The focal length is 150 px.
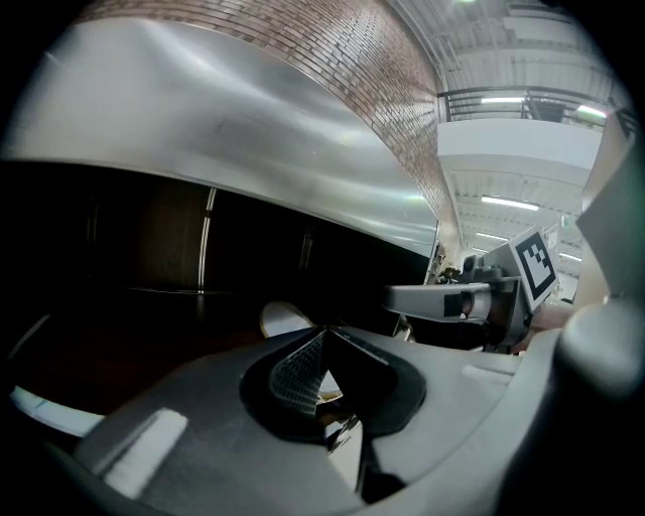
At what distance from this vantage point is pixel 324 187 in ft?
0.28

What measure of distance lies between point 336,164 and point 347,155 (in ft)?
0.04

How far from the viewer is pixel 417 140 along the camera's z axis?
1186 millimetres

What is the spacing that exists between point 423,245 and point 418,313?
0.16 meters

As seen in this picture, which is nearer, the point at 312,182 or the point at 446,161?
the point at 312,182

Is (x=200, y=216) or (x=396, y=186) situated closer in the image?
(x=396, y=186)

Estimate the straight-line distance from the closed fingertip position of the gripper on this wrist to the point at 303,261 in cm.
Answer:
50.0

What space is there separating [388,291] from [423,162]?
75.07 inches

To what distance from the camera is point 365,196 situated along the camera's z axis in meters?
0.11

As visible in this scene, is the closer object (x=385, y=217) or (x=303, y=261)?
(x=385, y=217)

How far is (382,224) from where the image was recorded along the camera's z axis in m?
0.13

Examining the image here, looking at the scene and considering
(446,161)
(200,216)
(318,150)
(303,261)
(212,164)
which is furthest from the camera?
(446,161)

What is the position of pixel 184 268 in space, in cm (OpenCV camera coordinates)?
(-39.7, 3.8, 34.8)

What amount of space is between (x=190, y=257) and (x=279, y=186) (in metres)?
0.46

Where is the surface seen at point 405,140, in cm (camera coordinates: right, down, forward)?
(72.9, -102.0, 106.3)

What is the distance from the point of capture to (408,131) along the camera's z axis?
41.71 inches

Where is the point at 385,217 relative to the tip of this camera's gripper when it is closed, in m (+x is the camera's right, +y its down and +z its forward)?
(0.049, -0.089, 0.023)

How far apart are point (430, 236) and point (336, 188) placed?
0.806 ft

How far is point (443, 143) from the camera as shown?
1516 mm

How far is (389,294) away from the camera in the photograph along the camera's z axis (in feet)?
0.45

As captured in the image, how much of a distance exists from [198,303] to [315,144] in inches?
19.20

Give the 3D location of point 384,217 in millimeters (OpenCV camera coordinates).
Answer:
(56, -35, 132)

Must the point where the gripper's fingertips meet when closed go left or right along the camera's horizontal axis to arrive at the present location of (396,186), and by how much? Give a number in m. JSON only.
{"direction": "right", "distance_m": 0.064}

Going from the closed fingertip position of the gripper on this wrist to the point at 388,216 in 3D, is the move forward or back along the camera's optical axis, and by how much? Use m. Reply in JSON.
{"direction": "forward", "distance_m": 0.026}

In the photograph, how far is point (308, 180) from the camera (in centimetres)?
7.9

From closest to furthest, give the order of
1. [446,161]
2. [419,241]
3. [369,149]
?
1. [369,149]
2. [419,241]
3. [446,161]

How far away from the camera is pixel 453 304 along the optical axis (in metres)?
0.10
